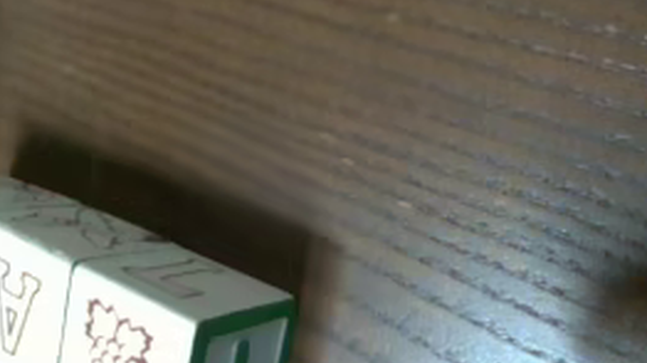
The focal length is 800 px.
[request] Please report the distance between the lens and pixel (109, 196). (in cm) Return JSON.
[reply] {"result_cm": 17.9}
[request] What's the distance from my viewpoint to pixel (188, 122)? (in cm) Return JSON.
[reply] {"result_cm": 16.4}
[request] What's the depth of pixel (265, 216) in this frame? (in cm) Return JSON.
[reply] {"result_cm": 15.5}
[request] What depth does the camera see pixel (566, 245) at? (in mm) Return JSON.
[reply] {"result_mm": 122}
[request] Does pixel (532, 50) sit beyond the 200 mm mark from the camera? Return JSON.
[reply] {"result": false}
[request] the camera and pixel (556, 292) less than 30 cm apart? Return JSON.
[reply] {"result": true}
